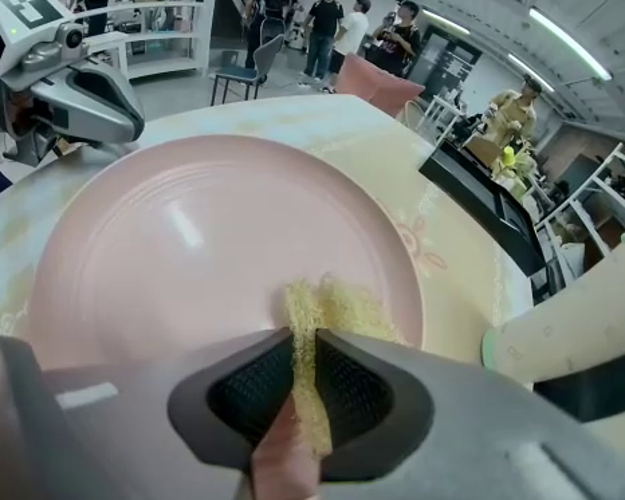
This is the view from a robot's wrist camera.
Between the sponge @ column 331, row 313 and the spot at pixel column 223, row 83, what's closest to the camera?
the sponge @ column 331, row 313
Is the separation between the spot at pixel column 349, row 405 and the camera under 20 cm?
yep
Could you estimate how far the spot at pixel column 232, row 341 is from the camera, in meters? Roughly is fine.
~0.12 m
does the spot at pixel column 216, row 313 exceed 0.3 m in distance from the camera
nope
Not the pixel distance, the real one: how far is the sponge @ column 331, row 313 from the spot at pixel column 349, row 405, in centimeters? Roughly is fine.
~5 cm
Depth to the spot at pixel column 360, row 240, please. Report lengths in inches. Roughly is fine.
~7 in
